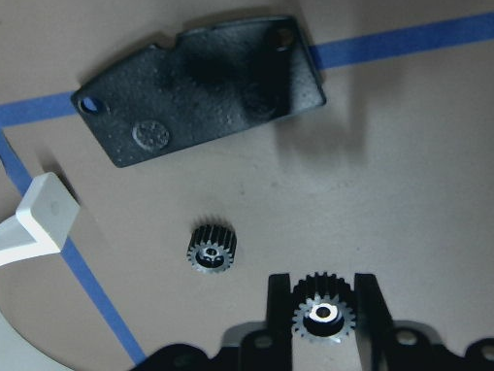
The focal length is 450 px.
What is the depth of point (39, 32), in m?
0.162
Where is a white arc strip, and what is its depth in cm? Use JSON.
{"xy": [22, 235], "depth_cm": 19.2}
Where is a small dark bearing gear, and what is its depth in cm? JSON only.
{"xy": [323, 316], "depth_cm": 12.7}
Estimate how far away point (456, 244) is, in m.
0.209
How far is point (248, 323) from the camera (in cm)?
12.0
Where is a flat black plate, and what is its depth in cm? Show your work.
Location: (203, 89)
Endpoints: (84, 123), (310, 50)
Span in the image = sqrt((310 - 84)**2 + (123 - 50)**2) = 237 px
Real span ~ 8.9 cm
Distance = focal length * real span / span in the image = 450 * 8.9 / 237 = 16.9 cm
